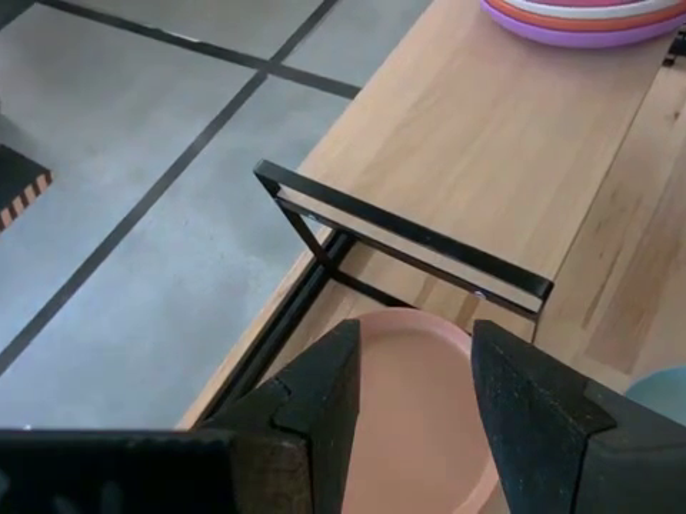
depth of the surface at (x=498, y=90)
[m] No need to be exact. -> 0.34
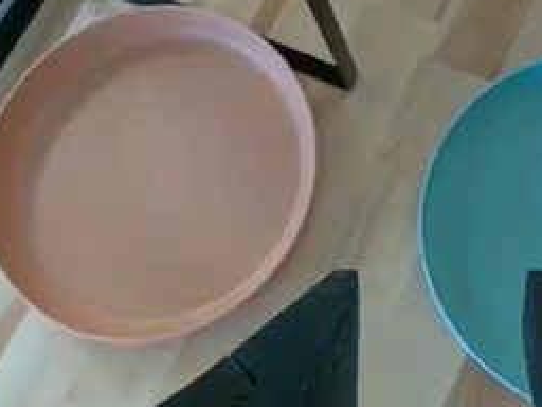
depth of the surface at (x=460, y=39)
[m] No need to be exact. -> 0.38
